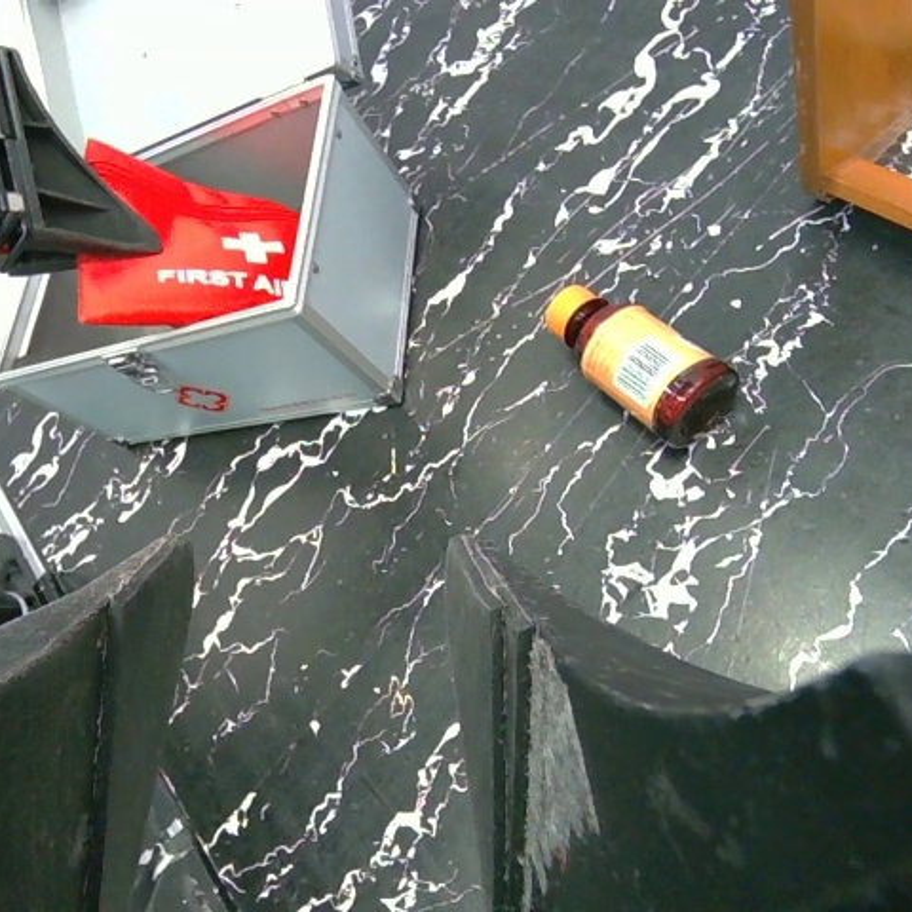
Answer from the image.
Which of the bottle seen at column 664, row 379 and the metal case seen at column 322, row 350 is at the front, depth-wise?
the bottle
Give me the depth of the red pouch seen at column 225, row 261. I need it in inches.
~17.0 inches
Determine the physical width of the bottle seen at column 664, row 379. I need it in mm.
~41 millimetres
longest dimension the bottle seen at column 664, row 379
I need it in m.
~0.102 metres
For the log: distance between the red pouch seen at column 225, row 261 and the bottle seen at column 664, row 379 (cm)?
~24.9 centimetres
